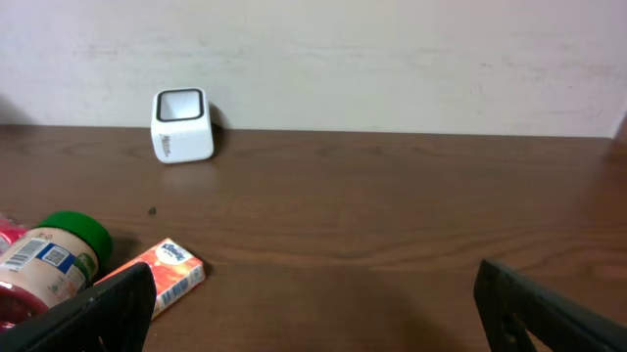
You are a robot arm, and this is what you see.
Query: If the orange packet seen at (174, 265) slid into the jar seen at (51, 263), which way would the jar seen at (51, 263) get knocked from the camera's view, right or left?
A. right
B. left
Result: B
Query: To pan the camera from the jar seen at (51, 263) toward the orange packet seen at (174, 265), which way should it not turn, left or right?
A. right
B. left
Result: B
